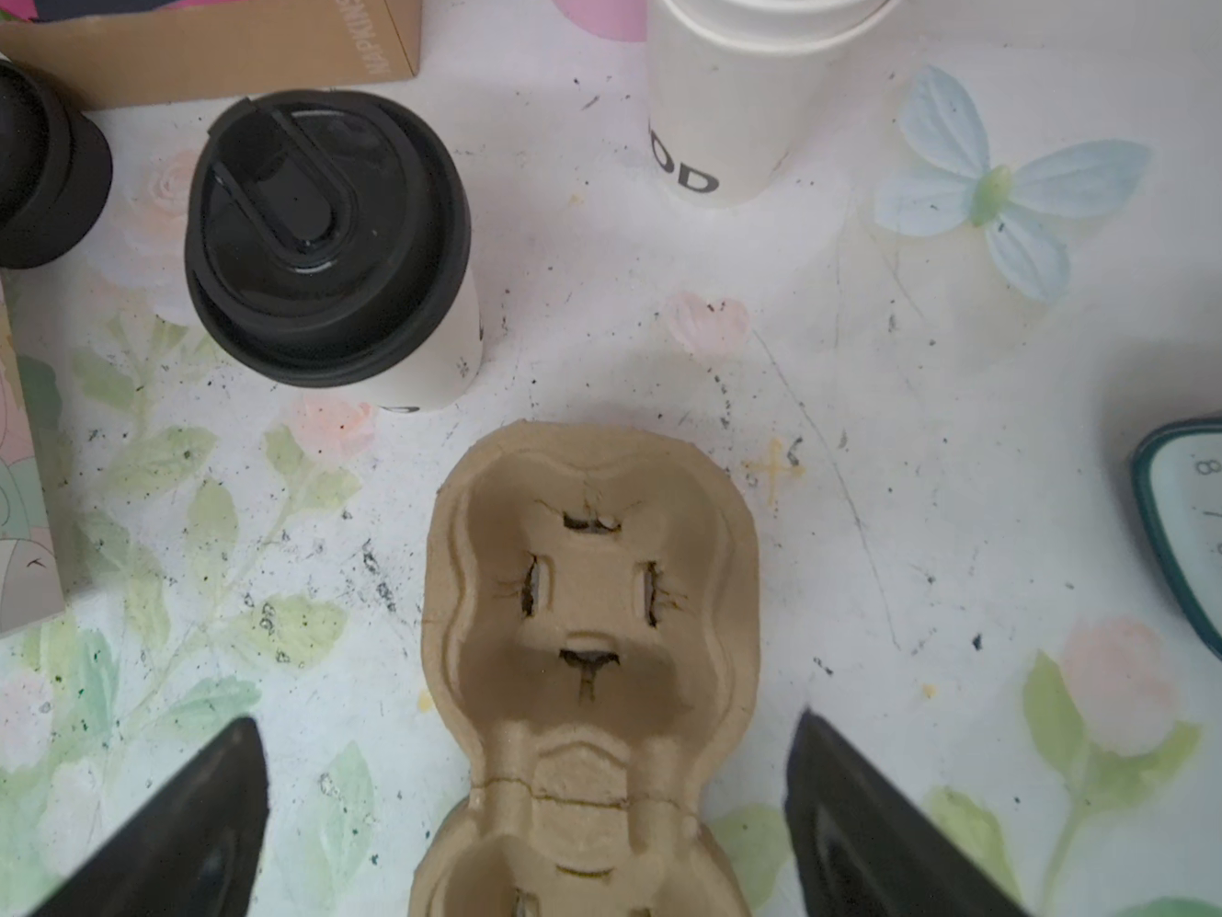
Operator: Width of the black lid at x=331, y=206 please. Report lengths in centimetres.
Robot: Something like 8.1 centimetres.
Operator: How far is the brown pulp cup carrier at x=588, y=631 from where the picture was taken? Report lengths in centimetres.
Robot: Around 23.2 centimetres.
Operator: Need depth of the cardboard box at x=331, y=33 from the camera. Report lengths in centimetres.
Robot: It's about 29.9 centimetres away.
